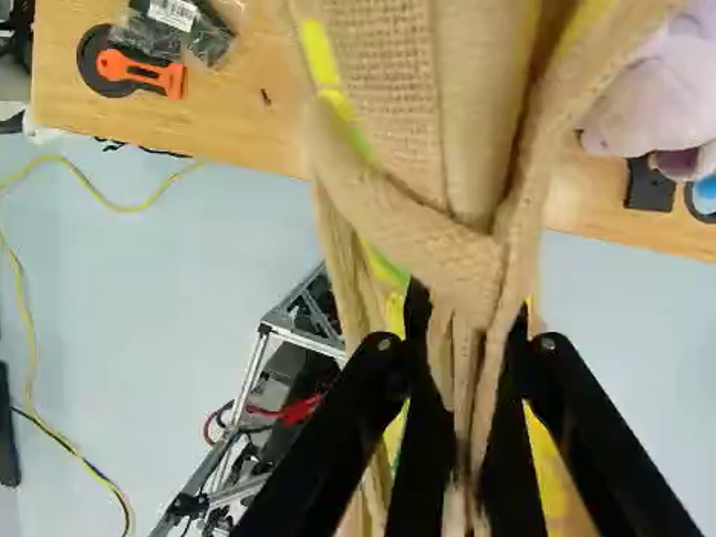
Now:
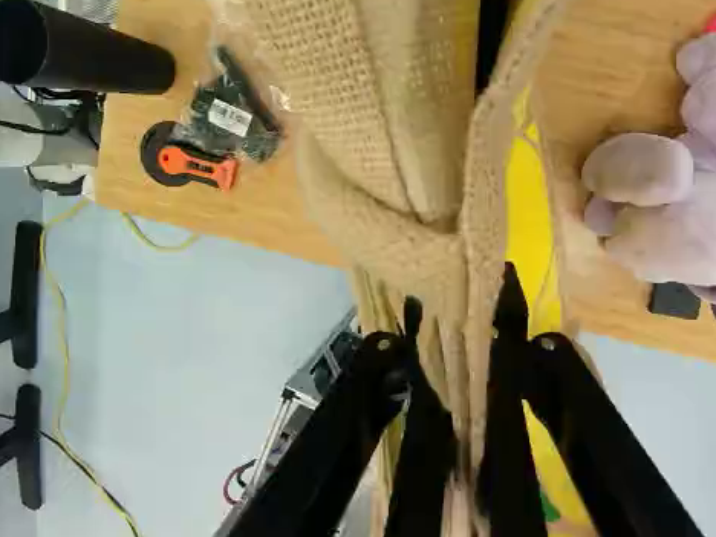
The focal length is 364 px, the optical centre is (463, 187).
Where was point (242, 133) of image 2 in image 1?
[186, 29]
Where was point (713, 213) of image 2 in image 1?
[689, 64]
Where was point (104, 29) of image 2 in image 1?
out of view
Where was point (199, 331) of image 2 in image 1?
[170, 292]
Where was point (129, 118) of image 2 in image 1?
[63, 22]
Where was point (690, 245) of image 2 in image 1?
[667, 99]
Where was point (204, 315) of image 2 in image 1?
[174, 276]
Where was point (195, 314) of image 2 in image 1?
[164, 275]
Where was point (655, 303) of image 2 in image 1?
[631, 197]
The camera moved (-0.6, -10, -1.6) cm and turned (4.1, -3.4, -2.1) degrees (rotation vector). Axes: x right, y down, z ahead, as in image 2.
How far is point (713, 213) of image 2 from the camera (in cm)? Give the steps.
Match in image 1: (689, 64)
Lens distortion: small
With the camera's turn undone = (689, 64) rotated by (-4.1, 3.4, 2.1) degrees = (719, 97)
Parallax in y = 97 − 213 = -116 px
Pixels from centre = 97 − 187 = -90 px
Depth = (focal length × move down − pixels from centre × move ahead) ÷ parallax = (364 × (-10) − (-90) × (-1.6)) ÷ (-116) = (-3640 − 144) ÷ (-116) = -3784 ÷ (-116) = 32.6 cm
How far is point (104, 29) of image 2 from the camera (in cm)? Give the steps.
Match in image 1: out of view, so can't triangulate
Estimated depth ≈ 41.0 cm
